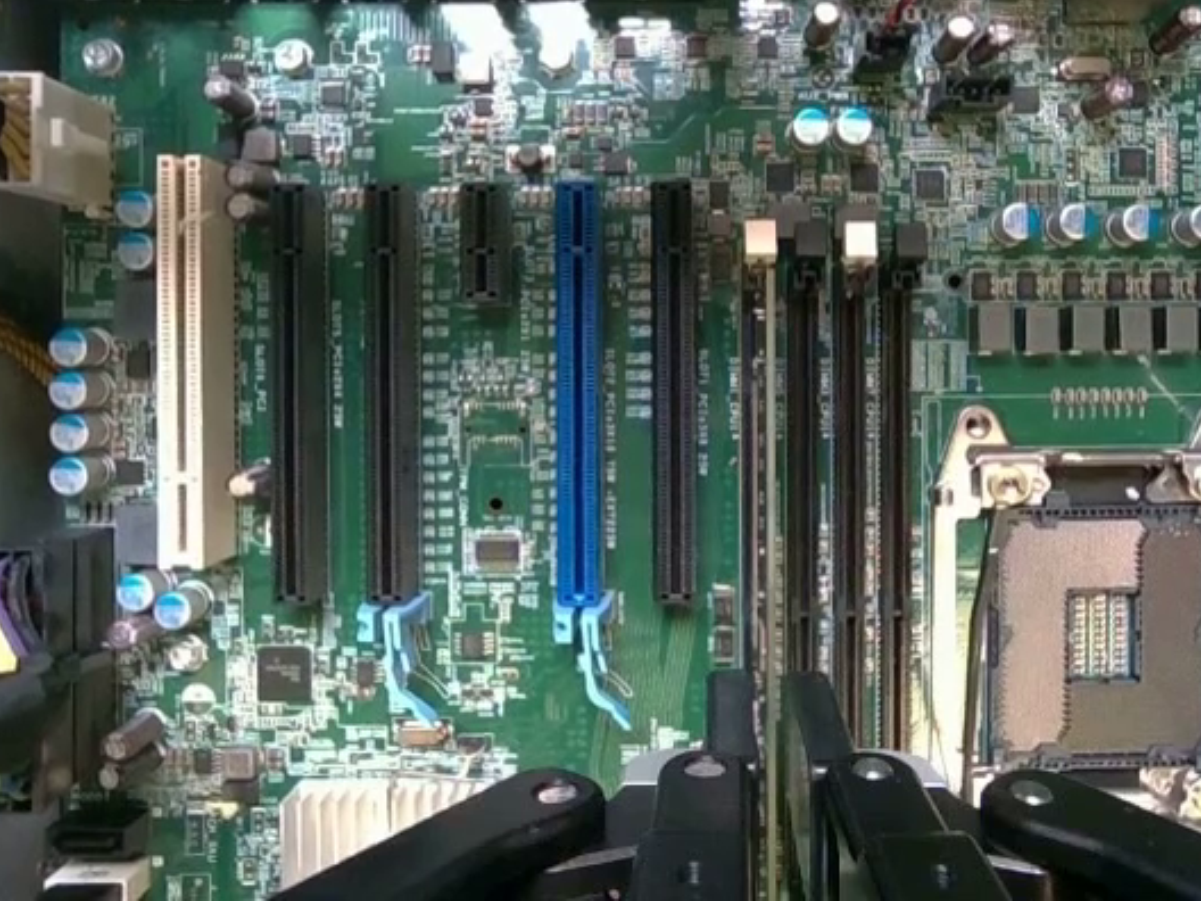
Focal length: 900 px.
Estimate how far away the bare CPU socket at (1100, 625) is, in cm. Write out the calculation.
Real size ≈ 5.7 cm
Edge pixels: (1100, 510), (1100, 765)
Apparent size = 765 - 510 = 255 px
Distance from the camera = focal length * real size / apparent size = 900 * 5.7 / 255 = 20.1 cm
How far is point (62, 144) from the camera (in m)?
0.179
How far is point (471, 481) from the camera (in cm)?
20.0
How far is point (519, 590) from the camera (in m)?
0.200
